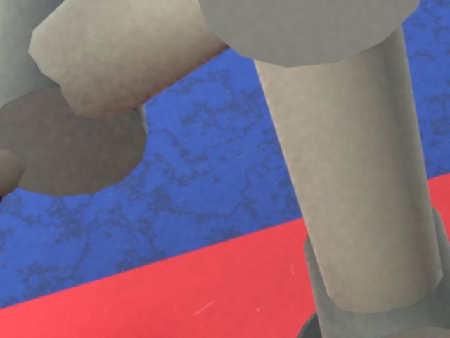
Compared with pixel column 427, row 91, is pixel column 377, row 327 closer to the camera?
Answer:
yep
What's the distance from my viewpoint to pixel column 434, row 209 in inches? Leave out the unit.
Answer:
27.9
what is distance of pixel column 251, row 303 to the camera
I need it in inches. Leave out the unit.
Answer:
32.5
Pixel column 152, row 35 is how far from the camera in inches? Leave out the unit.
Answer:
20.3
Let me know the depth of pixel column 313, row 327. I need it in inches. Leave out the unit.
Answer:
30.3
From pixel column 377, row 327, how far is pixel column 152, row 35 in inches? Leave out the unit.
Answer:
9.0
